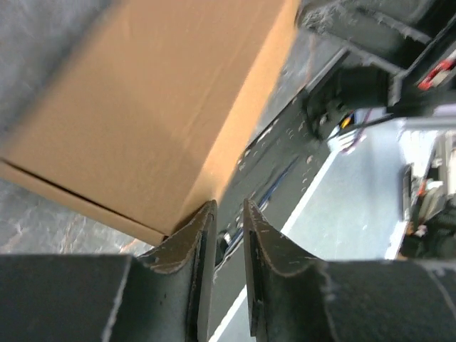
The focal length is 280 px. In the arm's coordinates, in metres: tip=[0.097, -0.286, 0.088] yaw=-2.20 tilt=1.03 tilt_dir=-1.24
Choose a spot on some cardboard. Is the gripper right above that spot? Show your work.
Cardboard: pixel (135, 137)
Where the gripper would land: (148, 190)
Error right in the picture ≈ -0.041 m
Error up in the picture ≈ 0.038 m
Picture right, in the arm's axes = (cos(yaw), sin(yaw)) = (cos(-2.20), sin(-2.20)) = (-0.589, -0.808)
Picture up, in the arm's axes = (-sin(yaw), cos(yaw)) = (0.808, -0.589)
Move = error right * picture right + error up * picture up = -0.041 * (-0.589, -0.808) + 0.038 * (0.808, -0.589) = (0.055, 0.011) m
Target = tip + move = (0.097, -0.286) + (0.055, 0.011) = (0.152, -0.275) m
Distance to move = sqrt(0.055^2 + 0.011^2) = 0.056 m
Lined up (within 0.02 m)? 0.056 >= 0.02, so no
